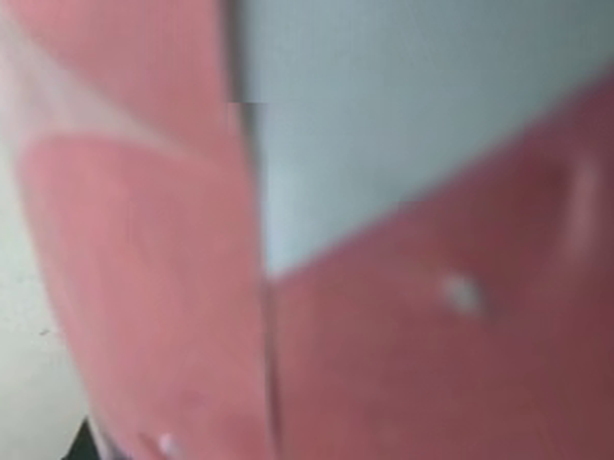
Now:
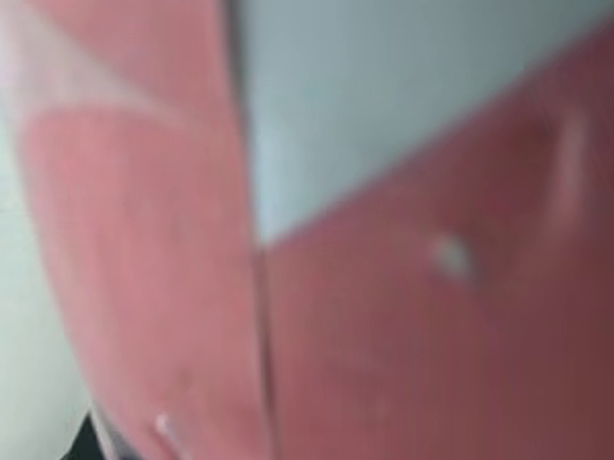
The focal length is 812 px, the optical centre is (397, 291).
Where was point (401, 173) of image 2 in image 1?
moved
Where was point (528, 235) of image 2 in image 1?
moved
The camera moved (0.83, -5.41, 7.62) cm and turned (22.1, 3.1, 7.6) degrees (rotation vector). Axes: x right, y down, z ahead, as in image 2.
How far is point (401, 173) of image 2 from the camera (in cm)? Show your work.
Same point in image 1: it moved, so can't triangulate
Estimated depth ~ 4.4 cm
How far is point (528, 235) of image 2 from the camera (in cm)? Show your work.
Same point in image 1: it moved, so can't triangulate
Estimated depth ~ 4.3 cm
